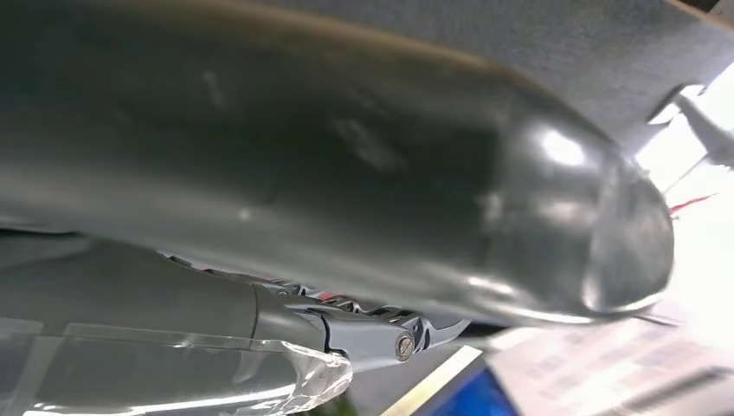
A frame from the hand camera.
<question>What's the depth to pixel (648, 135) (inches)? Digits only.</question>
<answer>126.6</answer>
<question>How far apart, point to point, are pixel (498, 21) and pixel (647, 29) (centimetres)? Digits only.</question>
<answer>114.3</answer>
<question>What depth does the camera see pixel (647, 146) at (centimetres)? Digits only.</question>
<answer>337.2</answer>
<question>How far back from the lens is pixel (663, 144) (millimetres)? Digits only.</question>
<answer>3316</answer>
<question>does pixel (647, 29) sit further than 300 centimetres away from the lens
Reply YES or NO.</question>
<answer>NO.</answer>
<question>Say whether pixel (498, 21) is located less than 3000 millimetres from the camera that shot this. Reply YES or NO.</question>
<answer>YES.</answer>
